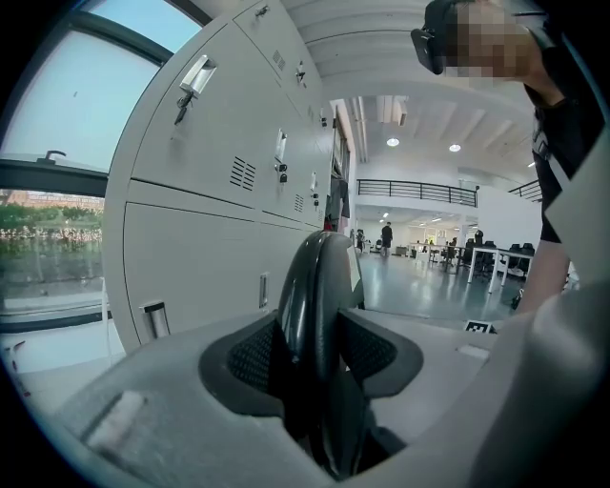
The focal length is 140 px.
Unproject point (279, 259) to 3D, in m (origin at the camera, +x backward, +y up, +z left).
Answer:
(-0.470, -0.068, 0.093)

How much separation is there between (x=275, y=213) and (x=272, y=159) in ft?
0.506

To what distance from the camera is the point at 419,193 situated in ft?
18.494

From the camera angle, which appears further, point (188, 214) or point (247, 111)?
point (247, 111)

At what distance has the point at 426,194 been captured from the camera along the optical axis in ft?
18.194

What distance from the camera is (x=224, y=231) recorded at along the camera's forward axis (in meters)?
0.263

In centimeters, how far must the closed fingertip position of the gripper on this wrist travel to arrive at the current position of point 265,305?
36.8

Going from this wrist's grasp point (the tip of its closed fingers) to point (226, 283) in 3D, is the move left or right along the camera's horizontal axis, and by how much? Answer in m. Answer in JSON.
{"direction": "left", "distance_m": 0.181}

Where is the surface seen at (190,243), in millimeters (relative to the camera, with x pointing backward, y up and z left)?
(-199, -7, 193)

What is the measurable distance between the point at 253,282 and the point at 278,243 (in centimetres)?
15.0

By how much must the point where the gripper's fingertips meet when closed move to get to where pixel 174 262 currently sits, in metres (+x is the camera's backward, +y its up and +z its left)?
(-0.066, 0.017, 0.214)

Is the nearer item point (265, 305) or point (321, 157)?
point (265, 305)

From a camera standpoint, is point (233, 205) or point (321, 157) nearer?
point (233, 205)

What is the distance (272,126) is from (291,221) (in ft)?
1.018

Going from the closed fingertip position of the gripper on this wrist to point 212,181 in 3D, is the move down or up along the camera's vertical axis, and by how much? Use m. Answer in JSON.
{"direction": "up", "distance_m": 0.157}

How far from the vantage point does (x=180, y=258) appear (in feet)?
0.608

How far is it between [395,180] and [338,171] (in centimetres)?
376.8

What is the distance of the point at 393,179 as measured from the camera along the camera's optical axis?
603.3 cm

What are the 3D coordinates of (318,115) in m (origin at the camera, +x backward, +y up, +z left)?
(-0.625, 0.654, -0.059)

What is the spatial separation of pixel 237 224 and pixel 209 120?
21.2cm

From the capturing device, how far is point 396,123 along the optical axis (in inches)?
164.50

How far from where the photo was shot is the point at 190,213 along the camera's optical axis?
19.4cm

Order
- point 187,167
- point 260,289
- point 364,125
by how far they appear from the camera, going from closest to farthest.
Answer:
point 187,167 → point 260,289 → point 364,125

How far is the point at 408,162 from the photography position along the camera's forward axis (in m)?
5.586

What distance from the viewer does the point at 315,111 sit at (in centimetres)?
58.4

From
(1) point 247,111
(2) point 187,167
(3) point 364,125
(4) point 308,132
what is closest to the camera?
(2) point 187,167

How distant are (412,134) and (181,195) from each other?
7.769 m
